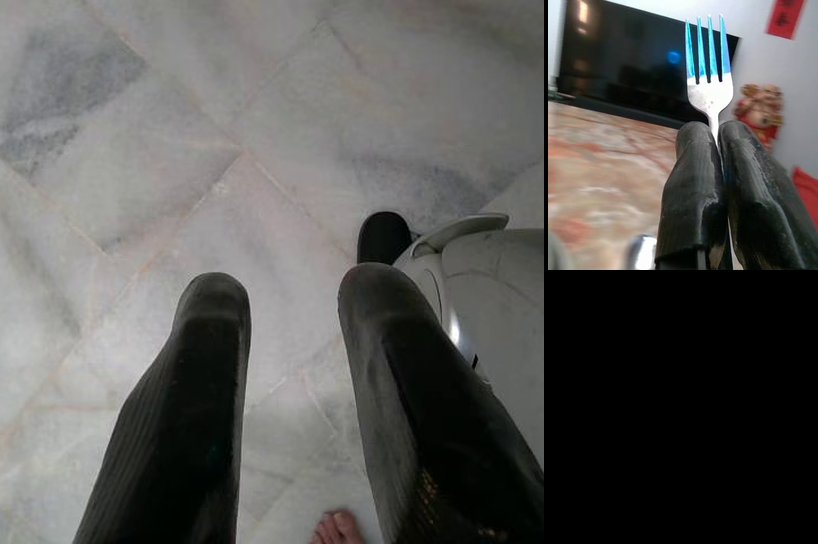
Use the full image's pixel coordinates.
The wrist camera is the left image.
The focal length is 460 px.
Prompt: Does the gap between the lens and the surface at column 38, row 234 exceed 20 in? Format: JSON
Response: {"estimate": true}

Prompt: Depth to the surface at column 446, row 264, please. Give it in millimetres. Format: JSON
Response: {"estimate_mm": 292}

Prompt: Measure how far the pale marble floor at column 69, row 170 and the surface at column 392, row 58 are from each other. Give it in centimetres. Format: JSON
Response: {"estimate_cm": 47.4}

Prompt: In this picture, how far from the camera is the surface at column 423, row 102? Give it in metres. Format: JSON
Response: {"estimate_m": 0.601}

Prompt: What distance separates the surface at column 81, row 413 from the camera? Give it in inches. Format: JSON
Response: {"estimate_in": 27.6}

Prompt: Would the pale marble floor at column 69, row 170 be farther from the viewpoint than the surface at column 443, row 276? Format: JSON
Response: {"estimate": true}

